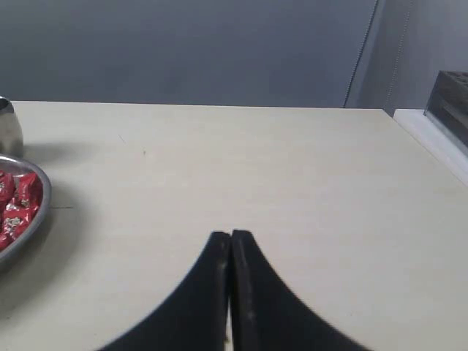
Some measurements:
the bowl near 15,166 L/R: left
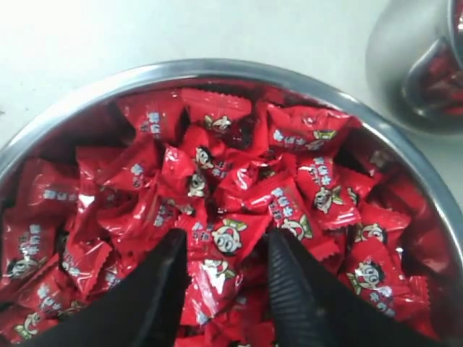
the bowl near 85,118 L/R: left
